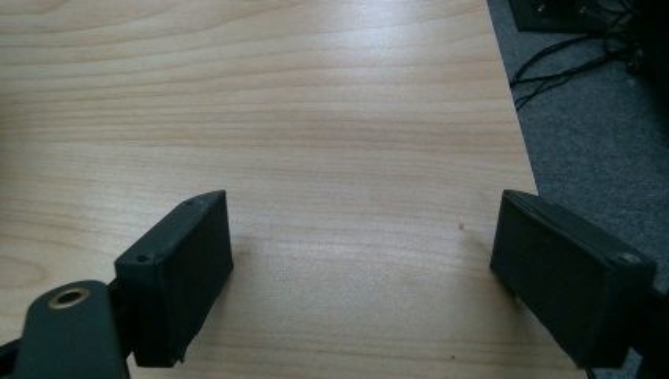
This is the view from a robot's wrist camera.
Q: For this image, determine the depth of the spot at pixel (x=425, y=71). (Unit: inches)
A: ~5.6 in.
Q: For this image, determine the depth of the spot at pixel (x=57, y=273). (Unit: inches)
A: ~4.0 in.
Q: what is the distance from camera to the spot at pixel (x=519, y=16) minus the distance to the spot at pixel (x=267, y=65)
(Unit: inches)
A: ~38.8 in.
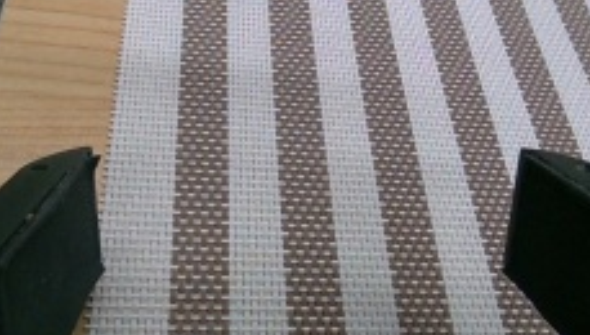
Q: For this image, determine the depth of the spot at pixel (x=42, y=91). (Unit: inches)
A: ~4.8 in.
Q: For this image, determine the depth of the spot at pixel (x=204, y=166). (Unit: inches)
A: ~4.8 in.
Q: what is the distance from camera to the spot at pixel (x=24, y=14) minus the distance to the spot at pixel (x=83, y=186)
(Unit: inches)
A: ~1.9 in.
